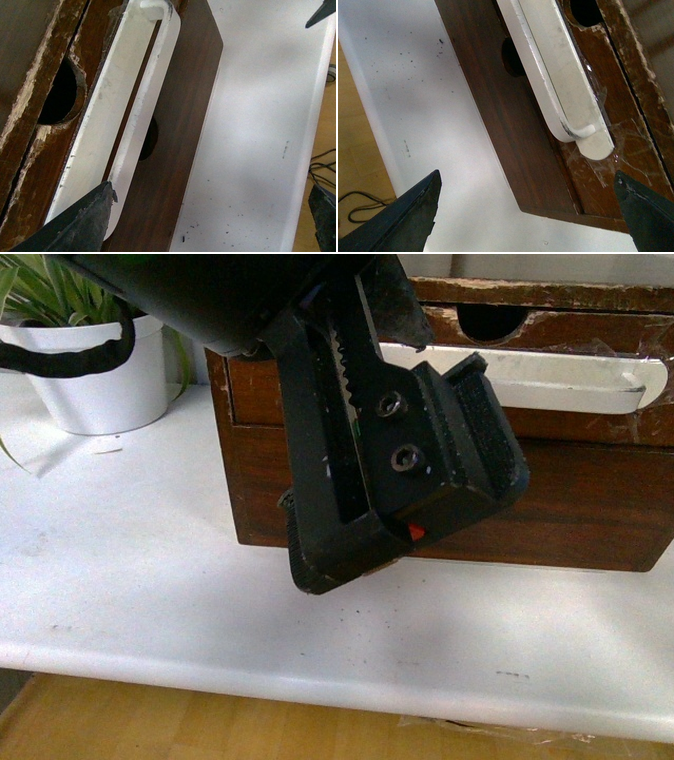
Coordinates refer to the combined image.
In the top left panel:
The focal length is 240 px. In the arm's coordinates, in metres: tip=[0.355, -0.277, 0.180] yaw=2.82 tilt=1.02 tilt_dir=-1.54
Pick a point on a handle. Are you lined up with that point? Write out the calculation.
Handle: at (107, 119)
Where the gripper would land if lowered straight down: (275, 225)
Gap right in the picture ≈ -0.069 m
Gap up in the picture ≈ 0.051 m
Picture right, in the arm's axes = (cos(yaw), sin(yaw)) = (cos(2.82), sin(2.82)) = (-0.949, 0.316)
Picture up, in the arm's axes = (-sin(yaw), cos(yaw)) = (-0.316, -0.949)
Move = gap right · picture right + gap up · picture up = -0.069 · (-0.949, 0.316) + 0.051 · (-0.316, -0.949) = (0.049, -0.070) m
New position = tip + move = (0.355, -0.277) + (0.049, -0.070) = (0.404, -0.347) m
Distance to move = √(0.049² + (-0.070)²) = 0.085 m
Lined up (within 0.02 m)? 0.085 ≥ 0.02, so no
